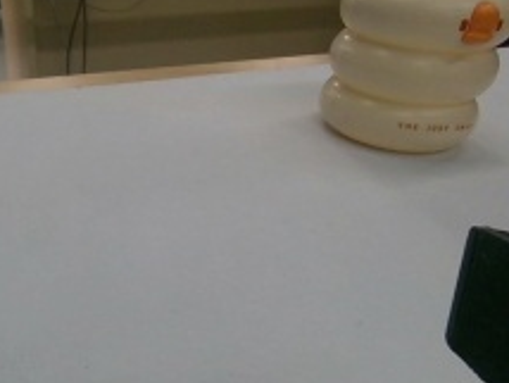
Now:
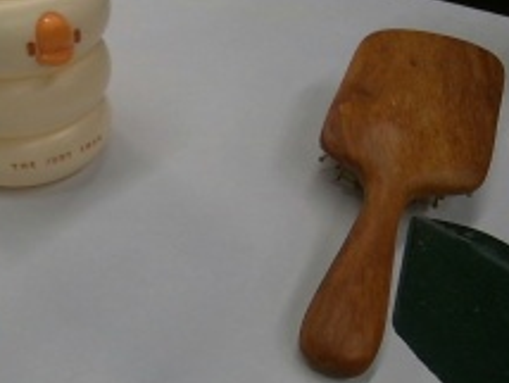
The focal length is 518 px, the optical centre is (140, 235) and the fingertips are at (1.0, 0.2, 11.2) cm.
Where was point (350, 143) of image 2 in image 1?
out of view
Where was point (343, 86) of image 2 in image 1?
out of view
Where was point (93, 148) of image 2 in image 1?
[461, 134]
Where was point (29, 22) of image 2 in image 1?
[468, 5]
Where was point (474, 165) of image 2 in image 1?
out of view
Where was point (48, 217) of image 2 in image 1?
[408, 173]
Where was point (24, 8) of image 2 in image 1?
out of view
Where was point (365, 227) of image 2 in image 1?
out of view
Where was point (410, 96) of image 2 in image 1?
out of view
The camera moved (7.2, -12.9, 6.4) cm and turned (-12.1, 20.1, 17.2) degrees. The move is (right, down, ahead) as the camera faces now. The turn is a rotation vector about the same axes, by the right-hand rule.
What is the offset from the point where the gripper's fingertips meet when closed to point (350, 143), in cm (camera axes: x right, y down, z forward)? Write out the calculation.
In image 1: out of view, so can't triangulate
Estimated depth ~ 26.6 cm
Right of the camera = (x - centre x) * depth / focal length = (350 - 140) * 26.6 / 518 = 10.8 cm
Down from the camera = (y - centre y) * depth / focal length = (143 - 235) * 26.6 / 518 = -4.7 cm
From the fingertips = (right, down, depth) - fingertips = (10.8, -4.7, 26.6) - (1.0, 0.2, 11.2) = (9.8, -4.9, 15.4) cm
Between the fingers? no
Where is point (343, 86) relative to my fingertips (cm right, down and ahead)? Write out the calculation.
In image 1: out of view, so can't triangulate
Estimated depth ~ 30.0 cm
Right of the camera = (x - centre x) * depth / focal length = (343 - 140) * 30.0 / 518 = 11.8 cm
Down from the camera = (y - centre y) * depth / focal length = (86 - 235) * 30.0 / 518 = -8.6 cm
From the fingertips = (right, down, depth) - fingertips = (11.8, -8.6, 30.0) - (1.0, 0.2, 11.2) = (10.8, -8.8, 18.8) cm
Between the fingers? no
